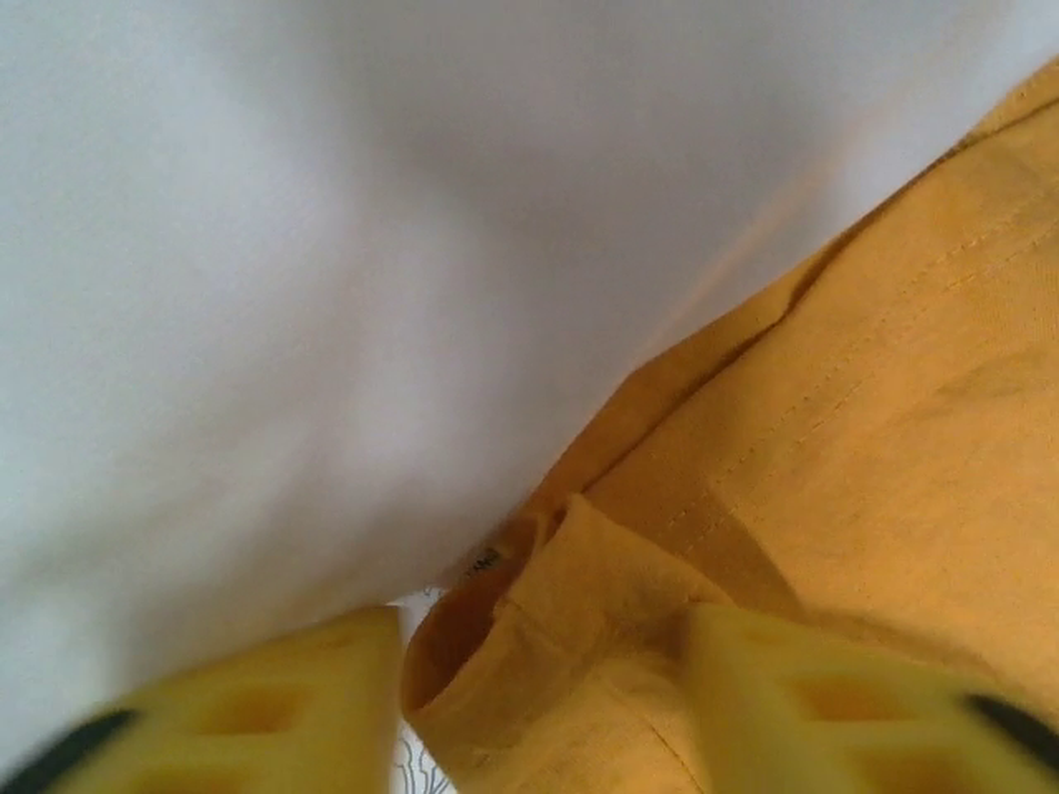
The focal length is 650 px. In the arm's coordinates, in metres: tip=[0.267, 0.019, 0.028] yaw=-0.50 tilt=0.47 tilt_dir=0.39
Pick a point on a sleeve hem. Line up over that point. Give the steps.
Sleeve hem: pixel (613, 629)
Where the gripper would land: (543, 628)
Gap right in the picture ≈ 0.011 m
Gap up in the picture ≈ -0.002 m
Picture right, in the arm's axes = (cos(yaw), sin(yaw)) = (cos(-0.50), sin(-0.50)) = (0.878, -0.479)
Picture up, in the arm's axes = (-sin(yaw), cos(yaw)) = (0.479, 0.878)
Move = gap right × picture right + gap up × picture up = 0.011 × (0.878, -0.479) + (-0.002) × (0.479, 0.878) = (0.009, -0.007) m
New position = tip + move = (0.267, 0.019) + (0.009, -0.007) = (0.276, 0.012) m
Distance to move = √(0.009² + (-0.007)²) = 0.011 m
Already lined up (within 0.02 m)? 0.011 < 0.02, so yes
